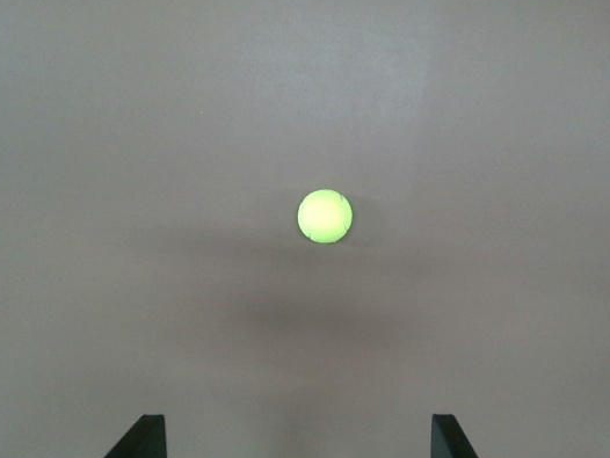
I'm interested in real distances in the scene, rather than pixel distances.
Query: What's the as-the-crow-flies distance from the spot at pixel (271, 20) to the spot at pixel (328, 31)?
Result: approximately 6.6 centimeters
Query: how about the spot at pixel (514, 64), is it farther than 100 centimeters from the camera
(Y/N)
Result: N
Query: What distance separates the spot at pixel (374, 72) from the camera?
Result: approximately 53.2 centimeters
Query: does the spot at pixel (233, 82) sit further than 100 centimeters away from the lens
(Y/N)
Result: N
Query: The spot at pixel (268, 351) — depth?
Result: approximately 60.7 centimeters
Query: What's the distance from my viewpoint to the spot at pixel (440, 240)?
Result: approximately 56.4 centimeters
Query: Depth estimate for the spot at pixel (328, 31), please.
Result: approximately 52.6 centimeters
